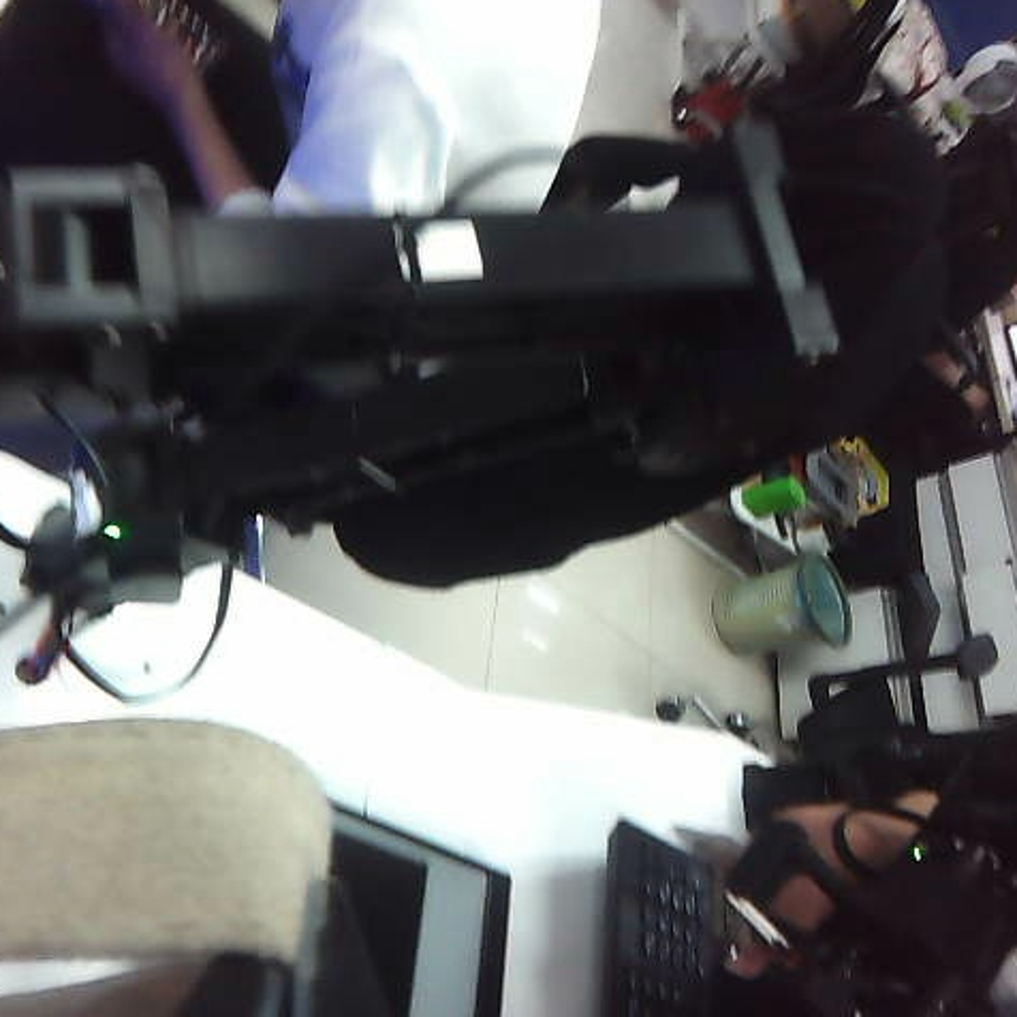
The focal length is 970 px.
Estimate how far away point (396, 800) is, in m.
0.65
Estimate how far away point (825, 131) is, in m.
1.11
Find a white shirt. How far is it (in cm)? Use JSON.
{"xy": [409, 88], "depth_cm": 72.2}
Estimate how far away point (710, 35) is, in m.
4.17
